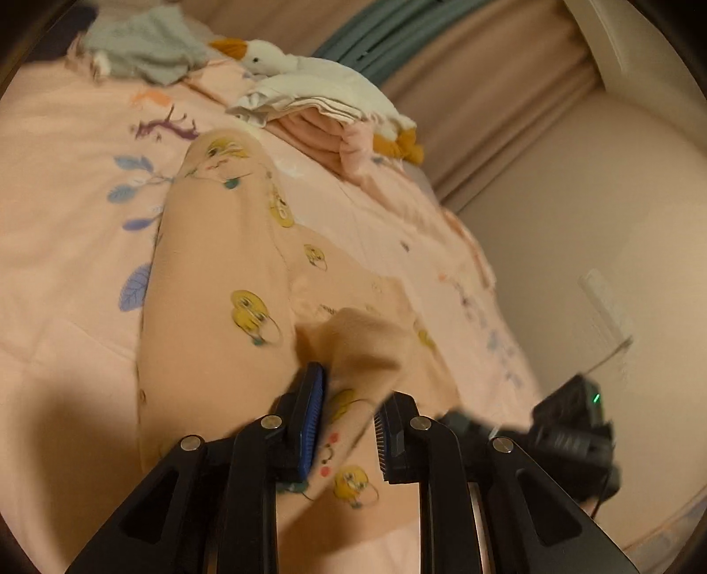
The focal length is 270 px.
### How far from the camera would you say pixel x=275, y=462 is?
0.059 meters

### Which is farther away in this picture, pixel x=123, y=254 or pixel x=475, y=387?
pixel x=475, y=387

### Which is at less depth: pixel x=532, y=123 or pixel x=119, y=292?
pixel x=119, y=292

